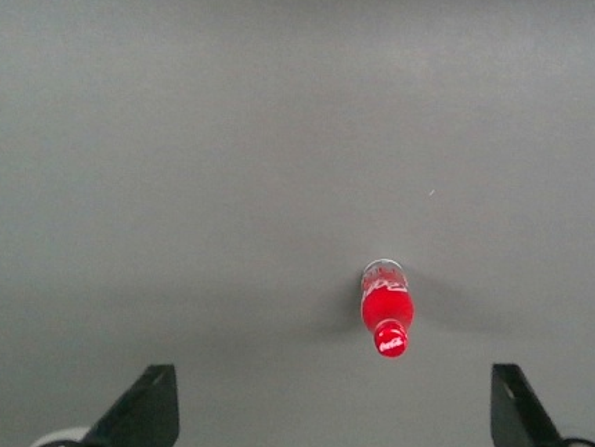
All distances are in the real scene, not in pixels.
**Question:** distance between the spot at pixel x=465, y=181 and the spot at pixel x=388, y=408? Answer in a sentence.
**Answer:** The spot at pixel x=465, y=181 and the spot at pixel x=388, y=408 are 29.1 cm apart.

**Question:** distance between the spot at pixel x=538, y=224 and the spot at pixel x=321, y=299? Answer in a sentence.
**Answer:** The spot at pixel x=538, y=224 and the spot at pixel x=321, y=299 are 26.5 cm apart.

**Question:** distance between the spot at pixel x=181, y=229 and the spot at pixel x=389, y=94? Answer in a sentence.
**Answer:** The spot at pixel x=181, y=229 and the spot at pixel x=389, y=94 are 28.1 cm apart.

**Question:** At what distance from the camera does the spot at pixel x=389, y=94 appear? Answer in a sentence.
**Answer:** The z-distance from the camera to the spot at pixel x=389, y=94 is 59.4 cm.

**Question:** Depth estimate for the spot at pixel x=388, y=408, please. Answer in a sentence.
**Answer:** The camera is separated from the spot at pixel x=388, y=408 by 67.5 cm.

